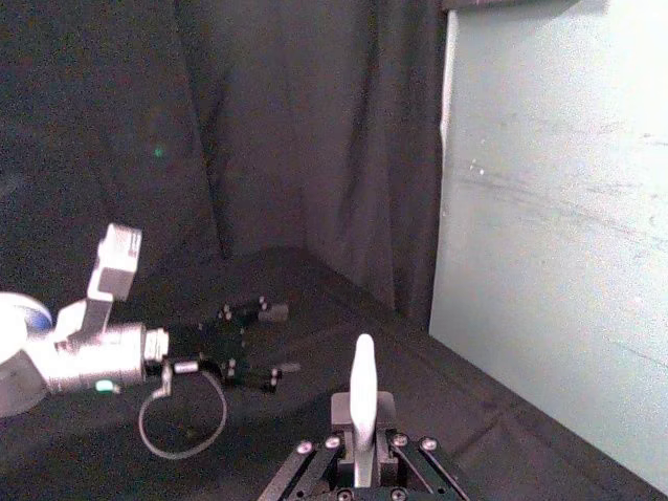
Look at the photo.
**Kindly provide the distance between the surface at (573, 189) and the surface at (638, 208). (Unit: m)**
around 0.099 m

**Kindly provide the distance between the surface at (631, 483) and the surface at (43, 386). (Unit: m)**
around 0.565 m

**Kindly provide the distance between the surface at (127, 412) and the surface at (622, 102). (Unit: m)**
around 0.797 m

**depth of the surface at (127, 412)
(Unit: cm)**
around 49.1 cm

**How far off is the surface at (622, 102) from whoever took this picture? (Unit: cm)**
around 60.1 cm

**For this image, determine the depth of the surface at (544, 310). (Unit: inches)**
around 30.9 in

